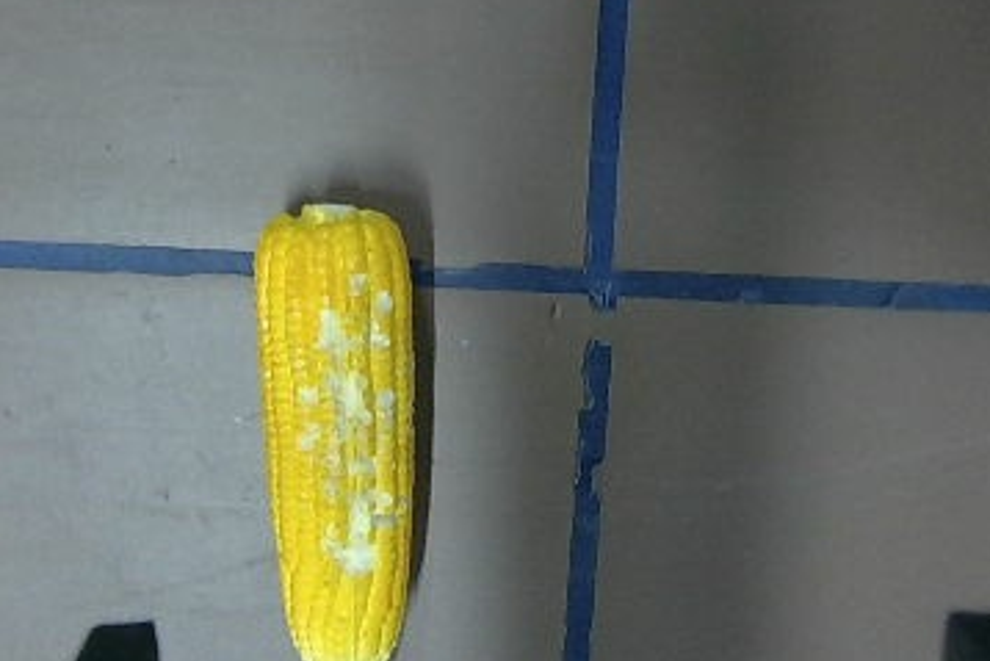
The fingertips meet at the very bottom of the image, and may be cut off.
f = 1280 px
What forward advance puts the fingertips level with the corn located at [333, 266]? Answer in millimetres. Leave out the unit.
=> 243
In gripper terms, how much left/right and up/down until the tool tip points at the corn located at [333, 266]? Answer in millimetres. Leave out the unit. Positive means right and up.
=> (-48, 6)
